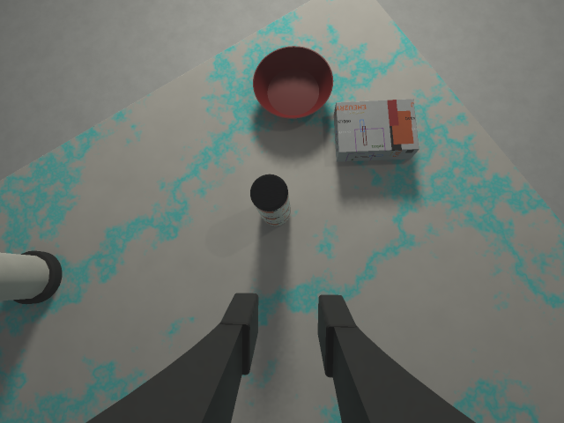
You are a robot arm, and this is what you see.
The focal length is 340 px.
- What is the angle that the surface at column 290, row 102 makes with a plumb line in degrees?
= 90
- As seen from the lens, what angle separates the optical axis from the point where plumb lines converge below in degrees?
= 12
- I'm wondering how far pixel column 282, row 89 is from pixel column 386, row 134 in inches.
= 8.4
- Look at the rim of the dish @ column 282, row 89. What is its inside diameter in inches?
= 5.5
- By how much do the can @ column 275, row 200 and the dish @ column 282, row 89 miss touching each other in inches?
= 5.2
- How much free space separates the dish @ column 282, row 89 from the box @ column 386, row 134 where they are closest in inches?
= 0.6
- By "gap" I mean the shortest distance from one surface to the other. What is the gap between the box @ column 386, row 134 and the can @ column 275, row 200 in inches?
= 4.5
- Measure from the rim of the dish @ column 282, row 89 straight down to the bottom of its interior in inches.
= 1.3
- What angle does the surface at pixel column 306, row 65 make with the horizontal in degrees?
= 57
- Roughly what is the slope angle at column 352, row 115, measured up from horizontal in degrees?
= 0
